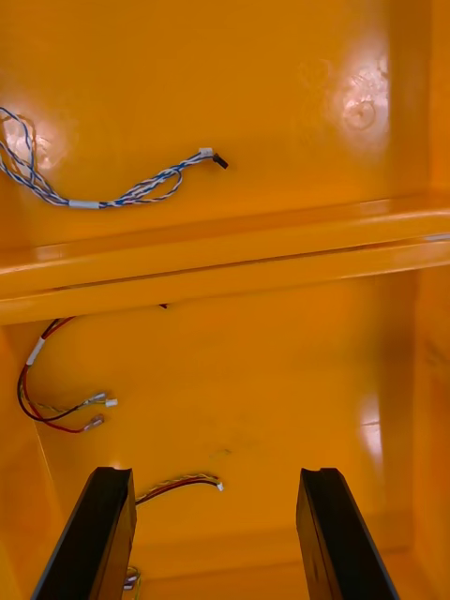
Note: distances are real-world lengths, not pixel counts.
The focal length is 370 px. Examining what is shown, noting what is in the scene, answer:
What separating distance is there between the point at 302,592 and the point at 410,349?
0.225m

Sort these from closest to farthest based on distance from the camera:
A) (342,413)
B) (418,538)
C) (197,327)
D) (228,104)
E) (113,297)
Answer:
(113,297) < (228,104) < (197,327) < (342,413) < (418,538)

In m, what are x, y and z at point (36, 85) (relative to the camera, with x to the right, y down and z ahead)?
(-0.112, -0.133, 0.227)

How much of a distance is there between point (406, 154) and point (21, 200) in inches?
10.22

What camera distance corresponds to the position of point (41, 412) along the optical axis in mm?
283

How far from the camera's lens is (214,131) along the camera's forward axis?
0.238m

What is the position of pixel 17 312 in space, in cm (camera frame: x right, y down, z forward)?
(-10.8, 0.7, 19.8)

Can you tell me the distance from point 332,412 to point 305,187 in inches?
6.92

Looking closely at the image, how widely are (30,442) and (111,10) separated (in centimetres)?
30.0

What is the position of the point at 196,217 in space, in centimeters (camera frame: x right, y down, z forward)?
(-1.4, -5.6, 25.2)

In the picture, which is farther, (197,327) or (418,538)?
(418,538)

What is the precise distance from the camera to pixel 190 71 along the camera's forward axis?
229 mm

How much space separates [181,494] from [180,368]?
114mm

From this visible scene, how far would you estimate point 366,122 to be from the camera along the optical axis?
0.241 meters

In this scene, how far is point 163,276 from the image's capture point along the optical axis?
0.199m

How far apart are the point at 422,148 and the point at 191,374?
22.6 cm

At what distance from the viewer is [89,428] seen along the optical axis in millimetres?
286

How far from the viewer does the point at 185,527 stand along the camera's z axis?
316 millimetres

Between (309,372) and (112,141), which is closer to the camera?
(112,141)

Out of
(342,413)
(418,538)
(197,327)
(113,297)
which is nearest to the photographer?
(113,297)

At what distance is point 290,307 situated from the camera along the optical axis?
0.890 feet

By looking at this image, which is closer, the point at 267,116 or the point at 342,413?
the point at 267,116

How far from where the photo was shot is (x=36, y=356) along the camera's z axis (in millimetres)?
272
